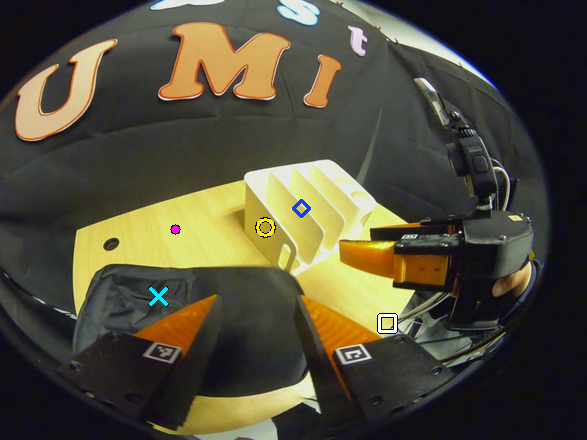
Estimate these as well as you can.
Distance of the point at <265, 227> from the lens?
The depth is 43.4 centimeters.
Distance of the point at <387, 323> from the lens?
Its depth is about 40.7 centimeters.
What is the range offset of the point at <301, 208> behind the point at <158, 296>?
Something like 18.6 centimeters.
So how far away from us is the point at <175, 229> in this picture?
It's roughly 47.1 centimeters from the lens.
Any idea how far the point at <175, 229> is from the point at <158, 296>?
Around 26.2 centimeters.
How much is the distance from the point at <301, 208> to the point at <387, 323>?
Somewhere around 41.5 centimeters.
